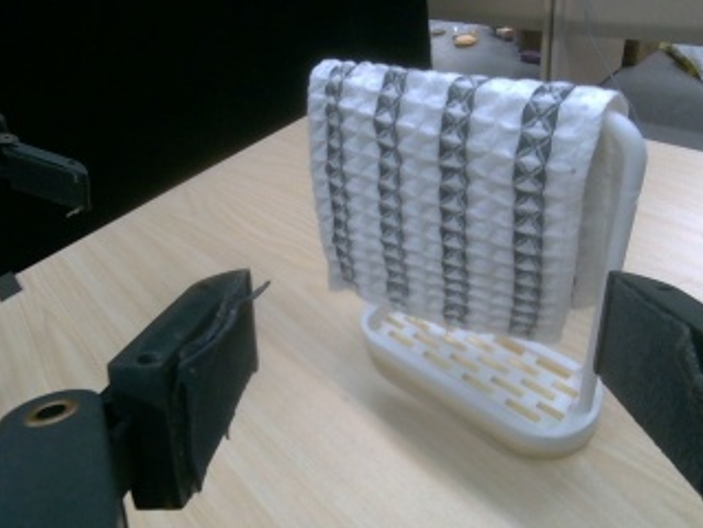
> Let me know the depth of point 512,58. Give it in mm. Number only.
2148
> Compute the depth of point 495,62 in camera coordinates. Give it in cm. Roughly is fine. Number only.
215
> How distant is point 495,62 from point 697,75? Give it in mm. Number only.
807
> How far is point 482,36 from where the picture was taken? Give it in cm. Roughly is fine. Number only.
242
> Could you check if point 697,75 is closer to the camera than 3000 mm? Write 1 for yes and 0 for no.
1
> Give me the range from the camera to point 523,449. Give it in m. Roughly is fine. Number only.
0.26
